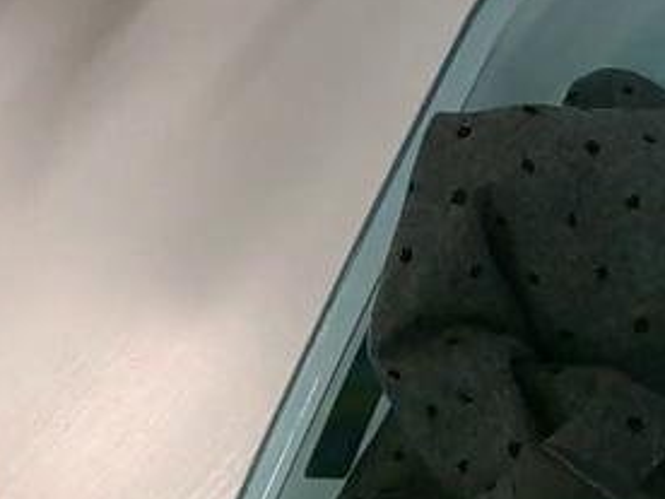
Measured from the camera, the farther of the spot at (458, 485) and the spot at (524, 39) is the spot at (524, 39).
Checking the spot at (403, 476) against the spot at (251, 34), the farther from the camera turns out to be the spot at (251, 34).
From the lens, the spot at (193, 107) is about 45.9 cm away.
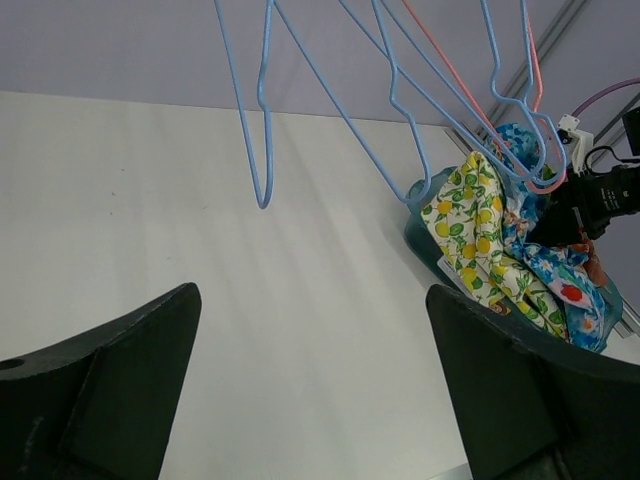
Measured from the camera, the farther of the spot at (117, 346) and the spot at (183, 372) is the spot at (183, 372).
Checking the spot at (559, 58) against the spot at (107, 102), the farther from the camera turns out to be the spot at (559, 58).
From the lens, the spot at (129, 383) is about 9.3 cm away.
